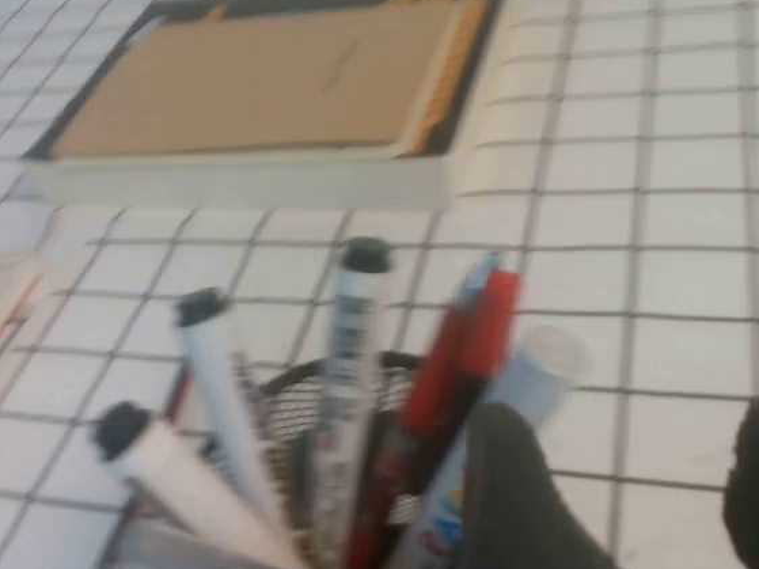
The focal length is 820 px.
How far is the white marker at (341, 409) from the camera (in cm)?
24.1
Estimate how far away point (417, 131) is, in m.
0.419
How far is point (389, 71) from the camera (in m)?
0.452
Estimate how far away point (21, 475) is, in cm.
37.1
